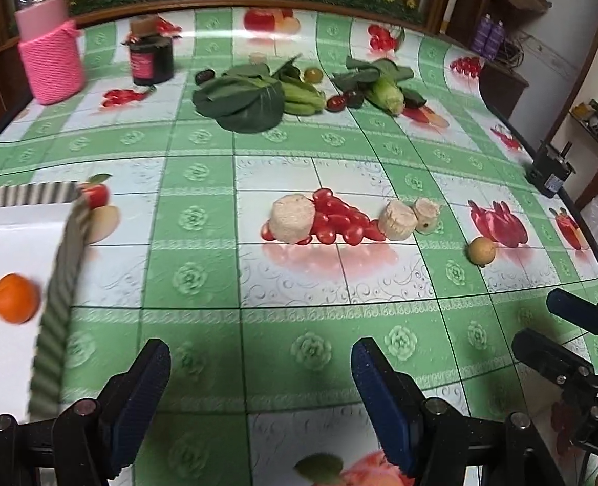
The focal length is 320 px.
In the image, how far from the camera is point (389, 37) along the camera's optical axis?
1.481ft

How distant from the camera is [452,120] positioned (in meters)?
0.413

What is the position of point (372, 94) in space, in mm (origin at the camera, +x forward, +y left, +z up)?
(363, -98, 188)

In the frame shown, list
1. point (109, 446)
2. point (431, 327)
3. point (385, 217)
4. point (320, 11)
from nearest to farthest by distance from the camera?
1. point (109, 446)
2. point (431, 327)
3. point (385, 217)
4. point (320, 11)

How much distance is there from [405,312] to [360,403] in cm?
6.9

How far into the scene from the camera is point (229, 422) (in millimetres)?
135

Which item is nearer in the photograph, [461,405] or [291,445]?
[291,445]

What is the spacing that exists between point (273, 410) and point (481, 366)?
0.144 metres

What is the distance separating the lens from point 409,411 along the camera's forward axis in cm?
7.2

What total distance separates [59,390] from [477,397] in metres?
0.251

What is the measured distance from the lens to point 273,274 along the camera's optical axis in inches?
7.65

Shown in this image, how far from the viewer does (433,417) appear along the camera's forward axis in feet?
0.227

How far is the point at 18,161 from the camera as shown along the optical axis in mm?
218

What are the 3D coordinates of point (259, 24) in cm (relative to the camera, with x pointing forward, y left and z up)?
(41.6, 5.1, 35.2)

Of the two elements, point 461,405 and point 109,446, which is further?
point 461,405

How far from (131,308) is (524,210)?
409 millimetres

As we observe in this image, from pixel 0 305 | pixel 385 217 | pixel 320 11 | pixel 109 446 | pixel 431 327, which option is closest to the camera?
pixel 109 446

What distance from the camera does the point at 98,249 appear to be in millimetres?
180

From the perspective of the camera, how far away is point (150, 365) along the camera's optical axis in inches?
3.44

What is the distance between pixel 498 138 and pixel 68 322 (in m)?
0.593

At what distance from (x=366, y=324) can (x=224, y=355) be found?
0.282ft

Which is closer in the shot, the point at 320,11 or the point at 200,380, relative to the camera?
the point at 200,380

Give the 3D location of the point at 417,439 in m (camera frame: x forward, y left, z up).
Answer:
(0.065, -0.032, -0.049)
